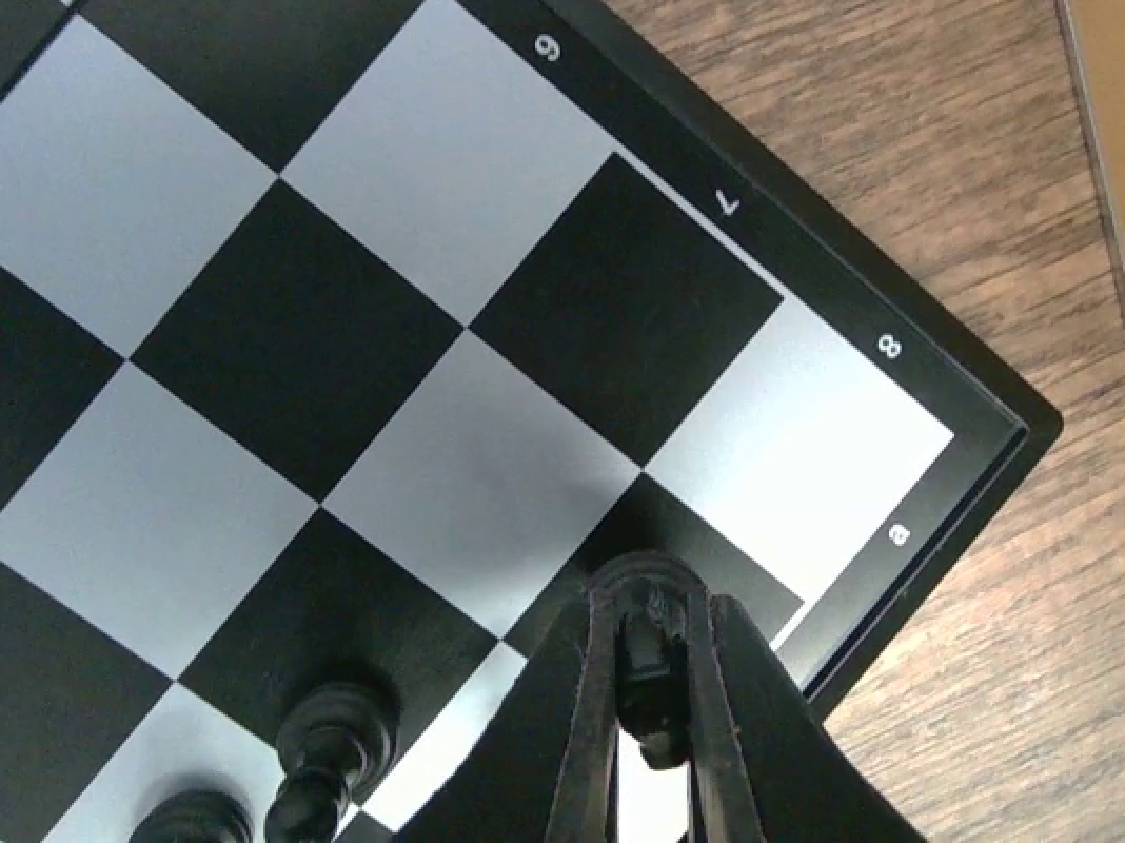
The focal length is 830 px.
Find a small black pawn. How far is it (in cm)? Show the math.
Position in the image: (338, 738)
Edges: (278, 758), (387, 773)
Span in the image = sqrt((387 - 278)^2 + (773 - 758)^2) = 110 px
Physical span ≈ 1.5 cm
Depth = focal length * physical span / span in the image = 830 * 1.5 / 110 = 11.3 cm
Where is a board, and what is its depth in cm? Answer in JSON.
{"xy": [395, 306], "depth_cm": 11.2}
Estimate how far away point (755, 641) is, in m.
0.079
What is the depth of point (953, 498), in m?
0.122
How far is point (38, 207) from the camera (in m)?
0.106
